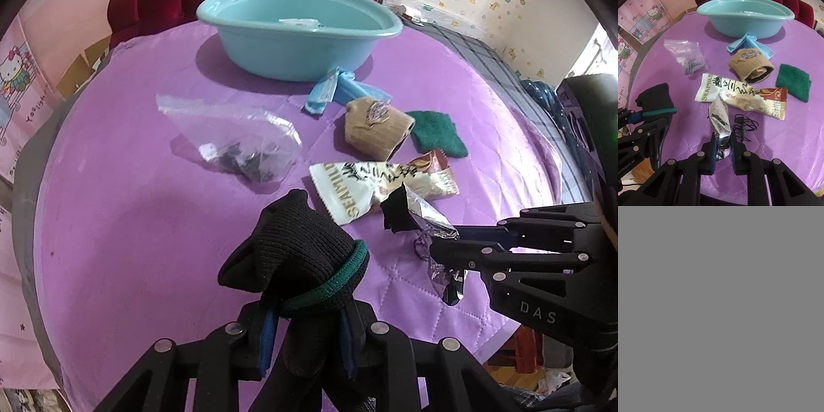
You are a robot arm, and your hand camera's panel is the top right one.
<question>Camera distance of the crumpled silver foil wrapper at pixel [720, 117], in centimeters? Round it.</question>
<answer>Approximately 12cm.</answer>
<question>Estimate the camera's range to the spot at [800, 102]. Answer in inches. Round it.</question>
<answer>Approximately 6in.</answer>
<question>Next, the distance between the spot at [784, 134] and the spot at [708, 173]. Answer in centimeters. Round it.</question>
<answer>Approximately 15cm.</answer>
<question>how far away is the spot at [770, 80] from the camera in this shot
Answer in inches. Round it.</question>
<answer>Approximately 7in.</answer>
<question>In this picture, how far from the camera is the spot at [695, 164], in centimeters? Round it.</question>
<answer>Approximately 6cm.</answer>
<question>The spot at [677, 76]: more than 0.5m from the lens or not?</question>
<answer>No.</answer>
